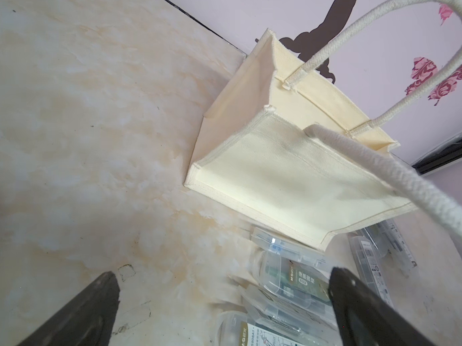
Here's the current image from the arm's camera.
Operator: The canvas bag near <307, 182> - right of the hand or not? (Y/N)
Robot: Y.
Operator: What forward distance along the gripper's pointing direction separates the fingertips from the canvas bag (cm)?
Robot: About 14.0 centimeters.
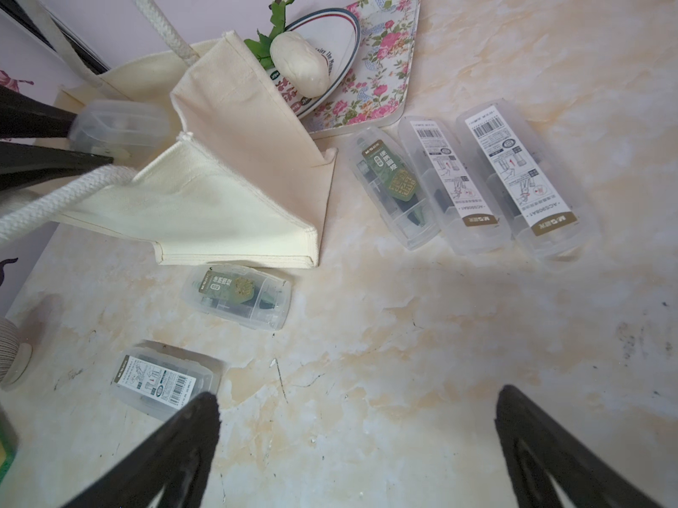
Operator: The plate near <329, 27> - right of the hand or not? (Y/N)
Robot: N.
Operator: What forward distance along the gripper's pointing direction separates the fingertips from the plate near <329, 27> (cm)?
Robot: About 39.8 centimeters.
